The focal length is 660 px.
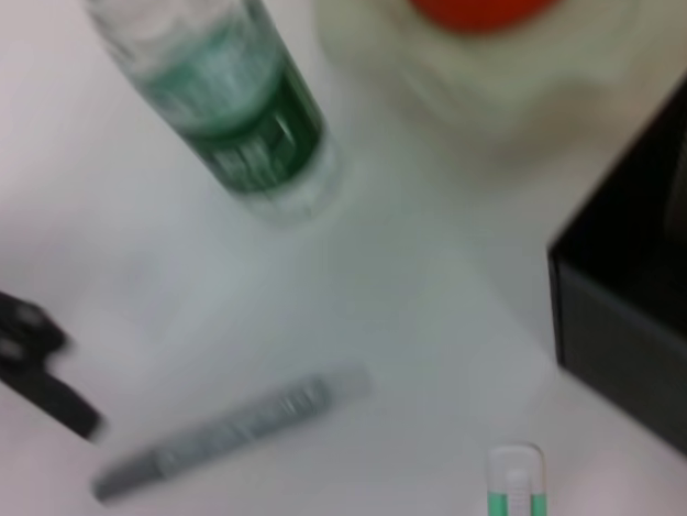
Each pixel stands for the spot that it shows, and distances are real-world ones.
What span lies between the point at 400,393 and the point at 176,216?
0.157m

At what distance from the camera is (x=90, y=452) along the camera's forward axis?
31.9 centimetres

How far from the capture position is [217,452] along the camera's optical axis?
295 mm

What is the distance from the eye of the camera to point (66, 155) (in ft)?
1.307

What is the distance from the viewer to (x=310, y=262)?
12.74 inches

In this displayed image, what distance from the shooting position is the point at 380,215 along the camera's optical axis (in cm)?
32.2

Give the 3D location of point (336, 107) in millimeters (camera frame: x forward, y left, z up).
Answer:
(353, 3, 80)

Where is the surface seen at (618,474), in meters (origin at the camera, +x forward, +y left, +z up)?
(0.249, -0.102, -0.081)

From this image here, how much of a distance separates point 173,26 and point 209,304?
0.145 meters

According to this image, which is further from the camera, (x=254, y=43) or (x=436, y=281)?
(x=436, y=281)

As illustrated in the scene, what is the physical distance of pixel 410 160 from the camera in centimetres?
32.8

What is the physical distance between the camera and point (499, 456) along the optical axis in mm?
264

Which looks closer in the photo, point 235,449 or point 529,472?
point 529,472

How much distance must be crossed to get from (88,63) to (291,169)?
20.0 centimetres

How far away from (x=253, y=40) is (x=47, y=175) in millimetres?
205

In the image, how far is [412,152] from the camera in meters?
0.330

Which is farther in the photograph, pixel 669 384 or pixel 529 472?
pixel 529 472

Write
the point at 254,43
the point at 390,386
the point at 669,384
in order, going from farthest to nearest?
1. the point at 390,386
2. the point at 254,43
3. the point at 669,384

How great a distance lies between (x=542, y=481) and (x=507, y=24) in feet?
0.694

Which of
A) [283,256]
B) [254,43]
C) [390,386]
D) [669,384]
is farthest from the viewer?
[283,256]

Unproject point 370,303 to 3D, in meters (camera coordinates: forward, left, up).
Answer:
(0.306, -0.013, -0.021)

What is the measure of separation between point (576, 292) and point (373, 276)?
0.136m

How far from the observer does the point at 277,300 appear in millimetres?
321
